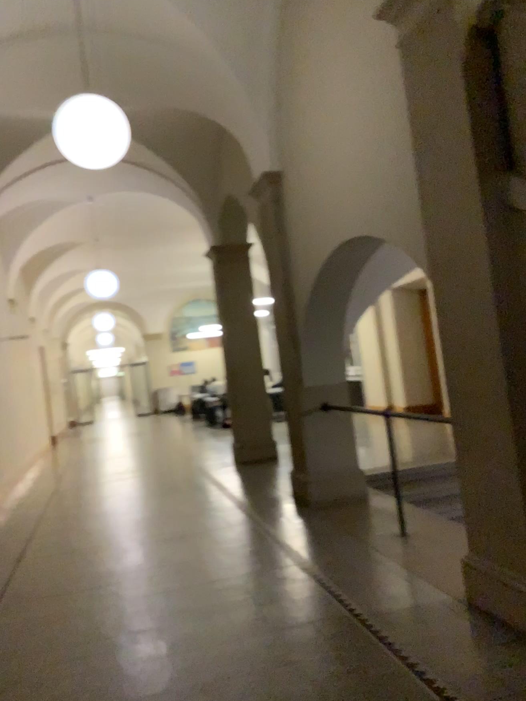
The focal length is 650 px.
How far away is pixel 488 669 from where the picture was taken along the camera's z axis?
9.18 ft

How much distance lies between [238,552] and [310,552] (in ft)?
1.86

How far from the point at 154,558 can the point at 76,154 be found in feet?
9.94

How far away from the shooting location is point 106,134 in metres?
4.41

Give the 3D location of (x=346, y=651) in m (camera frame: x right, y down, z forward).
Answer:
(0.40, 1.44, 3.13)

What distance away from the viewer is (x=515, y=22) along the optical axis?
9.55 feet

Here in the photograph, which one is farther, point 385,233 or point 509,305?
point 385,233

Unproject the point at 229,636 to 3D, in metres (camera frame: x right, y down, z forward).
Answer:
(-0.18, 1.52, 3.45)

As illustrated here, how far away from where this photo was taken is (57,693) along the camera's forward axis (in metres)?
3.06

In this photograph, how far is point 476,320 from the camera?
10.4 feet

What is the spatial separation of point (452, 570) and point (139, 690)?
2.08 meters

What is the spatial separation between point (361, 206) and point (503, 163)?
1.73m

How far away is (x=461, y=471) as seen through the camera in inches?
135

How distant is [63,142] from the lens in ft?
14.3

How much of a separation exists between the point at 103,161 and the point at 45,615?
9.95 feet

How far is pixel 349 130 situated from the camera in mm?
4726

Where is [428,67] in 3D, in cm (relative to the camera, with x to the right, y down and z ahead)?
(86, -148, 336)

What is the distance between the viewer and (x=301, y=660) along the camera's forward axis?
309 cm

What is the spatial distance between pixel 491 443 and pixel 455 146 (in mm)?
1473
